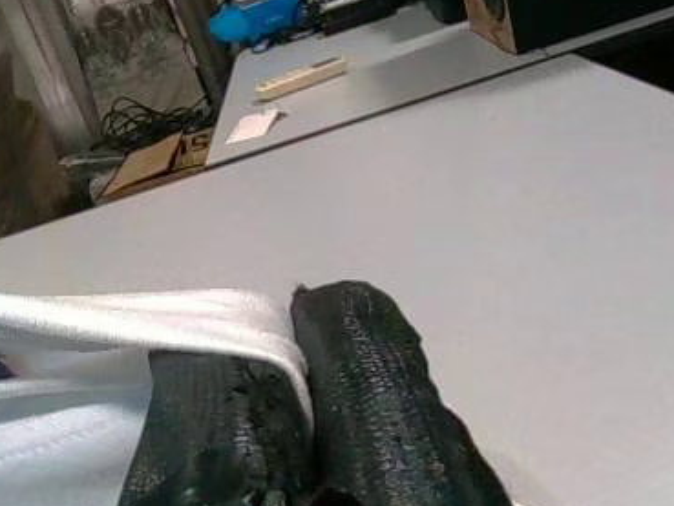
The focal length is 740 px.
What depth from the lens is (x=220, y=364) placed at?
0.07 m

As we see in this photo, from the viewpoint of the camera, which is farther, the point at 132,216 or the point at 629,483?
the point at 132,216

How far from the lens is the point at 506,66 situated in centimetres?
83.6

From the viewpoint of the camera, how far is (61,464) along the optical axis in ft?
0.30

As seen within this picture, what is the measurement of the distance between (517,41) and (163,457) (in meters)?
0.84

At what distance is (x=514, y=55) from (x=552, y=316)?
0.54 metres

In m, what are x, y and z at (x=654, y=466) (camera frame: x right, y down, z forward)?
(0.114, 0.078, 0.283)

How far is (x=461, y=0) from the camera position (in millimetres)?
1091

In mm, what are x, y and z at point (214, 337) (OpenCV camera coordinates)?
(-13, 9, 79)

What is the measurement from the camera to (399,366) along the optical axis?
0.243 feet

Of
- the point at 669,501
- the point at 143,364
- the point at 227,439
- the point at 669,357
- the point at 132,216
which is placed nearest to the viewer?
the point at 227,439

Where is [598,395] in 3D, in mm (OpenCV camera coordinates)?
(109, 60, 326)

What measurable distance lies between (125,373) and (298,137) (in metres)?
0.77

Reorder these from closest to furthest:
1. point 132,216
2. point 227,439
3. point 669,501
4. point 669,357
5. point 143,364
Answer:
1. point 227,439
2. point 143,364
3. point 669,501
4. point 669,357
5. point 132,216

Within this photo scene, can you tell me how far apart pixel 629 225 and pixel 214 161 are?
20.18 inches

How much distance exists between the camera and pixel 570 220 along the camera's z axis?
1.578ft

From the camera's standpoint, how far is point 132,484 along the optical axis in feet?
0.20

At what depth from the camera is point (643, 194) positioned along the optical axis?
0.48m

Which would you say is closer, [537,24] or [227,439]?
[227,439]

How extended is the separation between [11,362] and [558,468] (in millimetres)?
246

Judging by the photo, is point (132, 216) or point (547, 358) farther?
point (132, 216)

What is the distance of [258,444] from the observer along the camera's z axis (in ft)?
0.21

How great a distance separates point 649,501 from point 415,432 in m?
0.24
